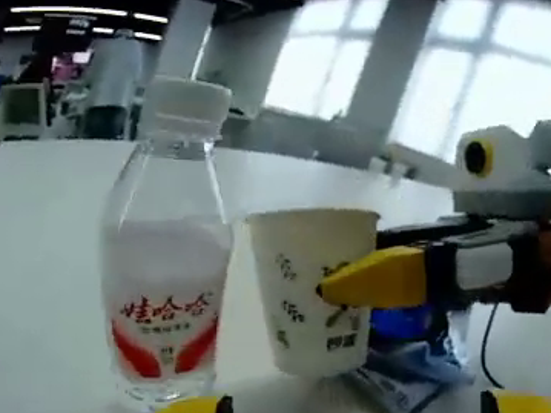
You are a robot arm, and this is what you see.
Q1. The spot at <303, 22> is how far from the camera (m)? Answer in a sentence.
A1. The camera sees the spot at <303, 22> at a depth of 4.10 m.

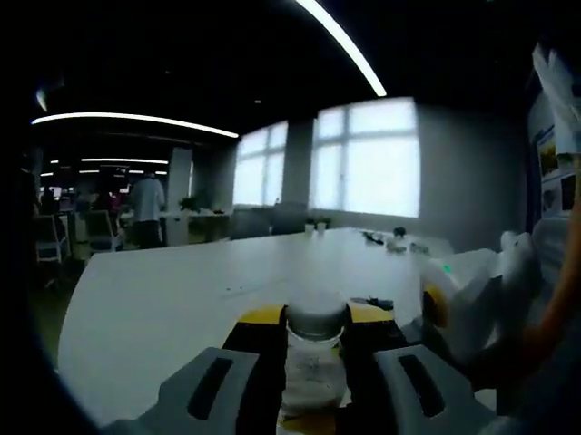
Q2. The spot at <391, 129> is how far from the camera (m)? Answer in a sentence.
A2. The camera sees the spot at <391, 129> at a depth of 2.40 m.

